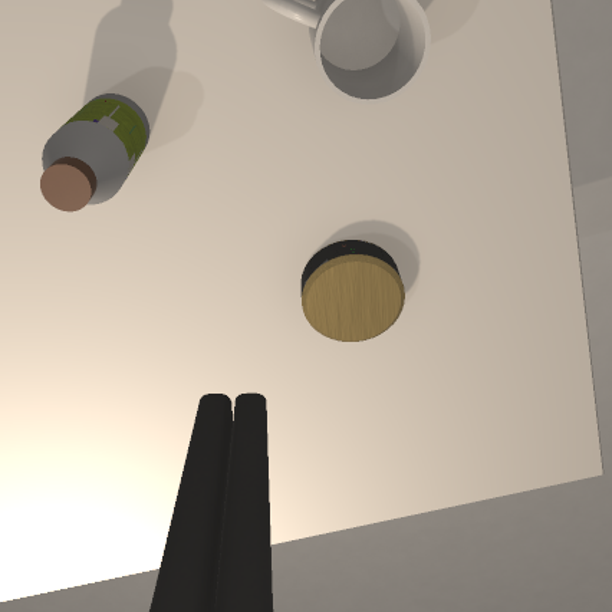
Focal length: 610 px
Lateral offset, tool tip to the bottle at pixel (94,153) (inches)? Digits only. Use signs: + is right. -4.0
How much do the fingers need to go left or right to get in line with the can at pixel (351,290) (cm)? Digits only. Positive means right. +7.1
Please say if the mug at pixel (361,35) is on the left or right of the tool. right
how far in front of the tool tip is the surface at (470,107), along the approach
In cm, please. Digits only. 36.0
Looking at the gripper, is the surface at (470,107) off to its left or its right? right
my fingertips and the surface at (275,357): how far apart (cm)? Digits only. 44.5
